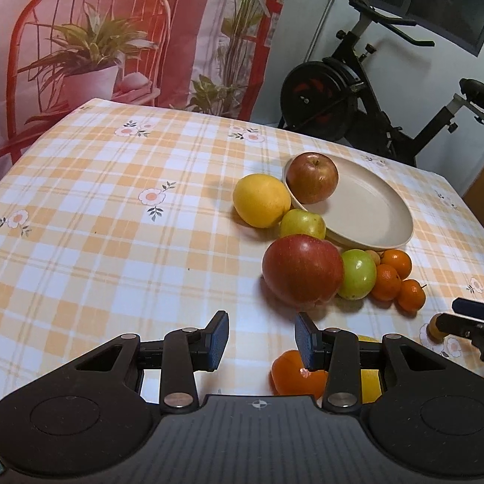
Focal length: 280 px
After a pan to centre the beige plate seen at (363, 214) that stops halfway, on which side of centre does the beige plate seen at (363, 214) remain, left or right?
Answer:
Right
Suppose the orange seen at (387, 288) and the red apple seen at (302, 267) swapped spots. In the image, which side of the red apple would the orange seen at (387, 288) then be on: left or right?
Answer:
Left
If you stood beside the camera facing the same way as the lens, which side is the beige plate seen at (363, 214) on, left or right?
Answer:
Right
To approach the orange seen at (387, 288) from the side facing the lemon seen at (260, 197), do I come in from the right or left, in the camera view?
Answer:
Left
